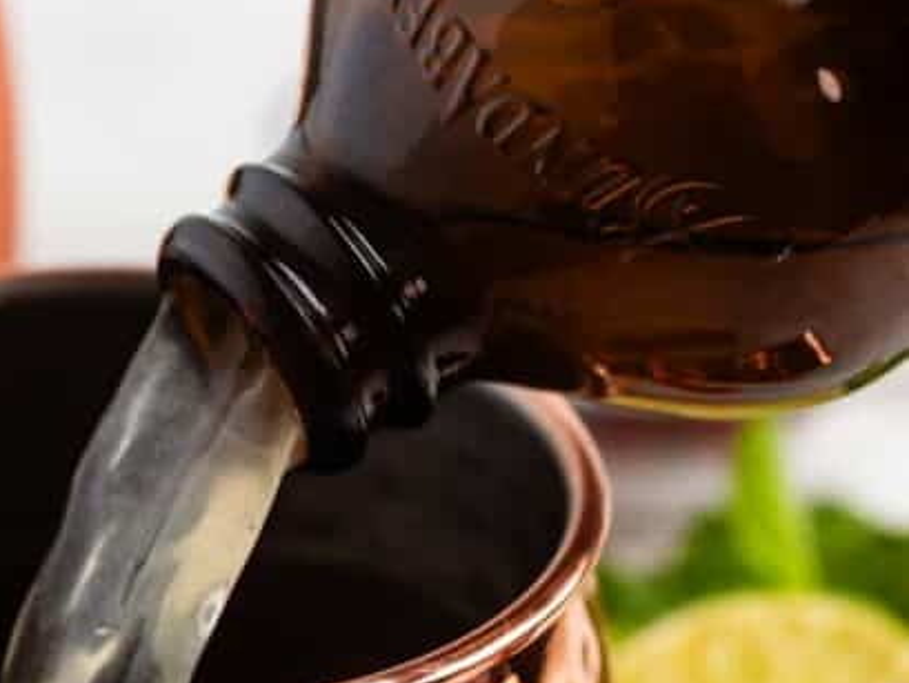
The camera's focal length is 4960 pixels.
Q1. How far is the bottle neck @ (x=330, y=301) from where the picture was taken? Report lengths in inches. Roughly is fine.
A1. 16 in.

